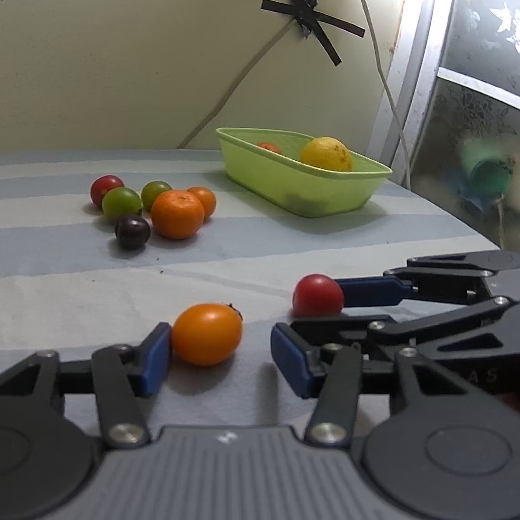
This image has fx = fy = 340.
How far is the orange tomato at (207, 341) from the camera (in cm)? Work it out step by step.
Real size ≈ 3.0 cm
Opposite edges: (207, 302), (207, 367)
Apparent size = 367 - 302 = 65 px
Distance = focal length · real size / apparent size = 340 · 3.0 / 65 = 15.7 cm
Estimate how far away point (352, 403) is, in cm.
7.0
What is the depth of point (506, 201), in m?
0.492
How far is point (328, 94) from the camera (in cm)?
58.8
